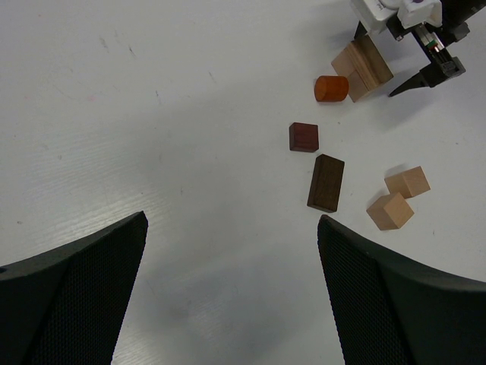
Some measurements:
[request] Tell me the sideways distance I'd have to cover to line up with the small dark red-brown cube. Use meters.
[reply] right 0.073 meters
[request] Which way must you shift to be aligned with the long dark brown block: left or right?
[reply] right
